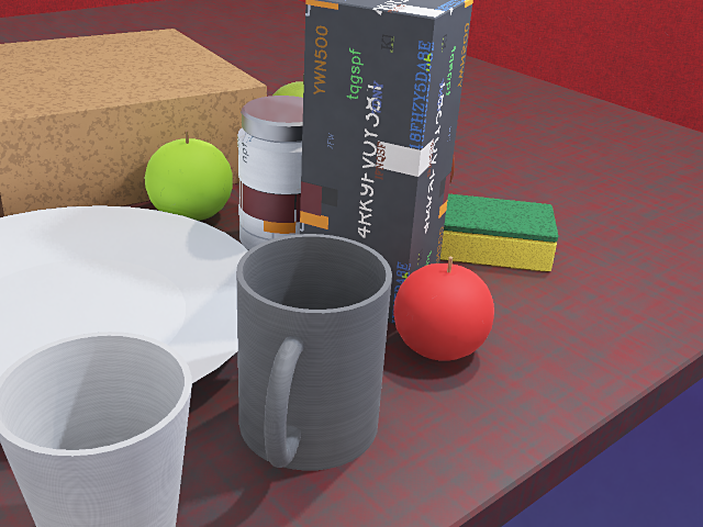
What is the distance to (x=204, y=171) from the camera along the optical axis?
61.6 centimetres

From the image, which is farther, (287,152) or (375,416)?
(287,152)

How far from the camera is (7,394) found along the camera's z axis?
0.328 m

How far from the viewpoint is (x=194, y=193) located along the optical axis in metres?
0.615

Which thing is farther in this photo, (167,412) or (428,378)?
(428,378)

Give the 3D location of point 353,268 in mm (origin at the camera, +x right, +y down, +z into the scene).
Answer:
(1, 3, 435)

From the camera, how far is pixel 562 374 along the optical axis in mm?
501

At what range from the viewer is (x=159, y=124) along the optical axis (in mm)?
654

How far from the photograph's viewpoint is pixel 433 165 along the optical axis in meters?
0.505

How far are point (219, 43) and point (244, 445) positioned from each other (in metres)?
0.819

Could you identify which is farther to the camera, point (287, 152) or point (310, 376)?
point (287, 152)

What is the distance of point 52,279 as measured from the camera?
557 mm

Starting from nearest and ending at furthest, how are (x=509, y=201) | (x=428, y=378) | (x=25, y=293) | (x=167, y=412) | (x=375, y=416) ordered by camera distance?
(x=167, y=412), (x=375, y=416), (x=428, y=378), (x=25, y=293), (x=509, y=201)

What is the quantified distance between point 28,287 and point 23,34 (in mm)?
697

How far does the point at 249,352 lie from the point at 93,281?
0.209 meters

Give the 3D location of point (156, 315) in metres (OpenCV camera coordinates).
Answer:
(-0.128, 0.034, 0.525)

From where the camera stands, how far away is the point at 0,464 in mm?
408

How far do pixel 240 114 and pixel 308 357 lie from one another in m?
0.363

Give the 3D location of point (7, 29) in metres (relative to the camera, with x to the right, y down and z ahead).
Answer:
(-0.488, -0.332, 1.131)

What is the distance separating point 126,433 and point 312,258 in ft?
0.439

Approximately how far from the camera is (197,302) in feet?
1.762

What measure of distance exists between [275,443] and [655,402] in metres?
0.272

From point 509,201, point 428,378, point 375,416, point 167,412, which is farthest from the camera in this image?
point 509,201
